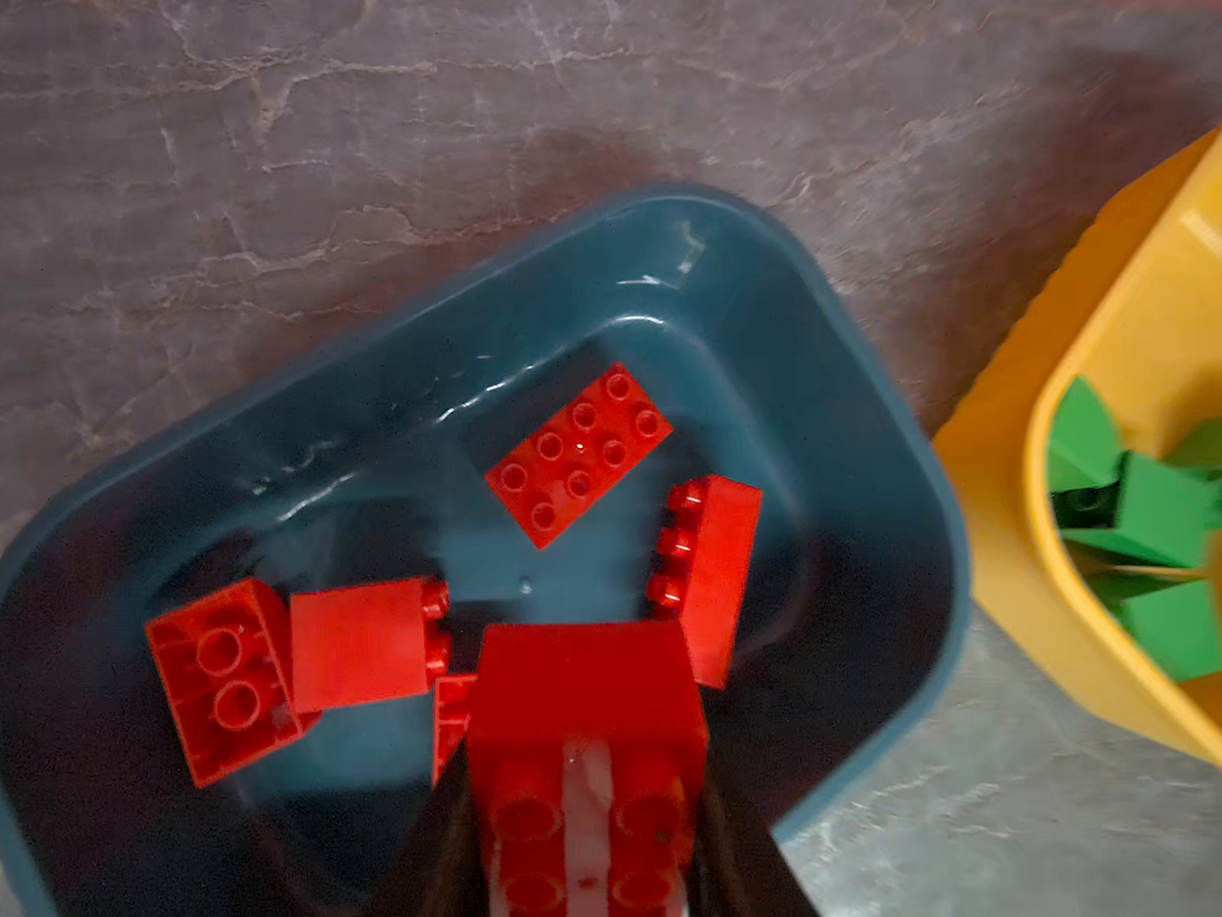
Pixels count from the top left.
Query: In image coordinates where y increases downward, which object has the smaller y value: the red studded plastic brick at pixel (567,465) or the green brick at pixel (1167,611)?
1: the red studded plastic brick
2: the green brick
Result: 1
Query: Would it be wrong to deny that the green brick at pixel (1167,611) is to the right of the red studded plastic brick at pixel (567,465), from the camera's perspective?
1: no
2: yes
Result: 2
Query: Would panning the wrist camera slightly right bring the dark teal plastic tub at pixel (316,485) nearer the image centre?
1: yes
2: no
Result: 2
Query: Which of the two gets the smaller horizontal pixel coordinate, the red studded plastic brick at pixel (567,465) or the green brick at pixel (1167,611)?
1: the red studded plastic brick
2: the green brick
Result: 1
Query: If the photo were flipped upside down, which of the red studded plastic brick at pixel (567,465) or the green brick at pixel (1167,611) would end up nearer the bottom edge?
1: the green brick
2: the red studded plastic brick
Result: 2
